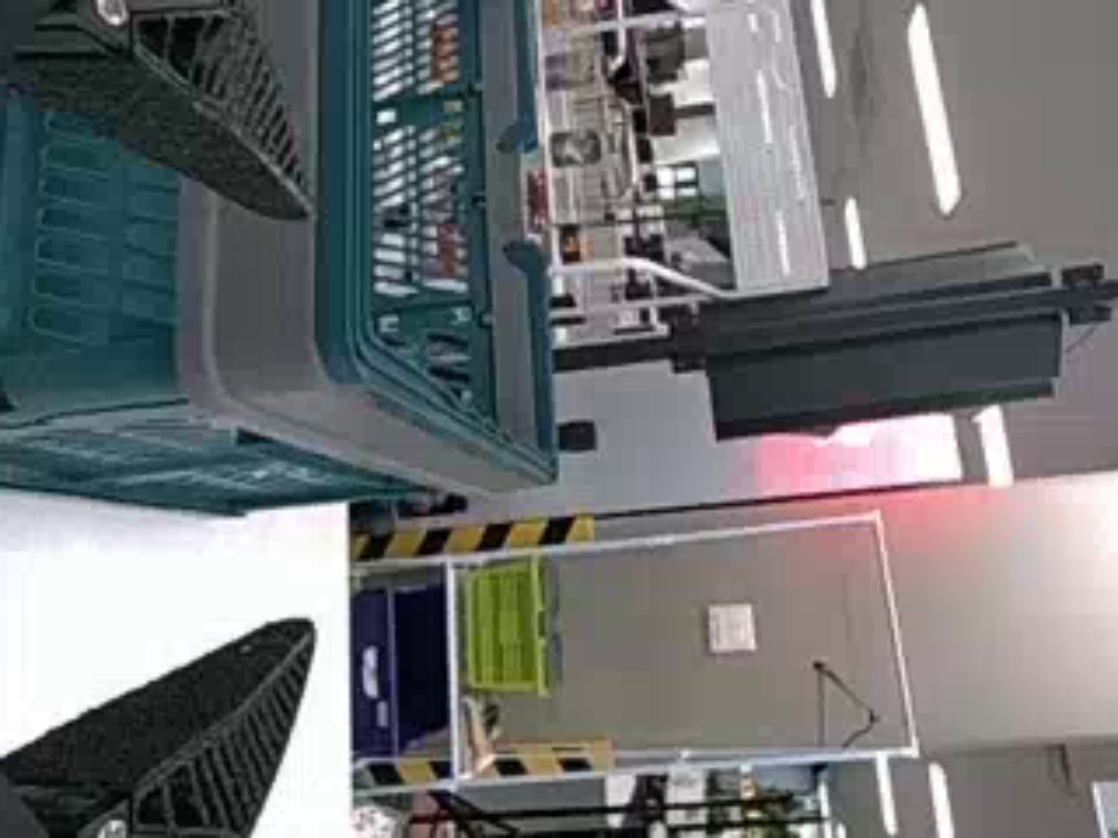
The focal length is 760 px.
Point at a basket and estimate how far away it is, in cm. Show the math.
Location: (508, 584)
Edges: (506, 567), (506, 689)
Apparent span = 689 - 567 = 122 px
True span ~ 29.8 cm
Distance from the camera = focal length * true span / apparent span = 760 * 29.8 / 122 = 185.6 cm
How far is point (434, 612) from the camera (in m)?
2.083
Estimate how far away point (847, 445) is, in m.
2.250
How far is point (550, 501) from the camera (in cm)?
230.4
